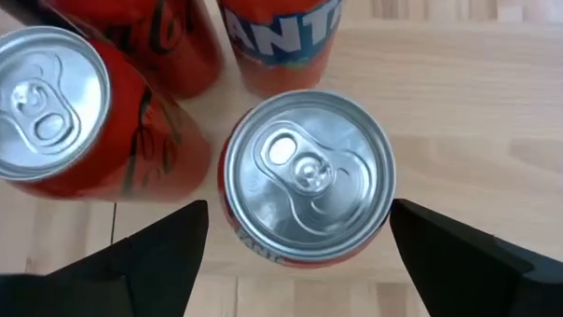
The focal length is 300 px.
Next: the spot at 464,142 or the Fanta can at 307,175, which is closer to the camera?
the Fanta can at 307,175
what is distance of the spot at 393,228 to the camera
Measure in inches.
4.3 in
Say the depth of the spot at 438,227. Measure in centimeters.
8.2 cm
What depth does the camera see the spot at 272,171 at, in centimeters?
9.3 cm
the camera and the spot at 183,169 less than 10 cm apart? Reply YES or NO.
NO
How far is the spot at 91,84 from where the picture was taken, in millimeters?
102 mm
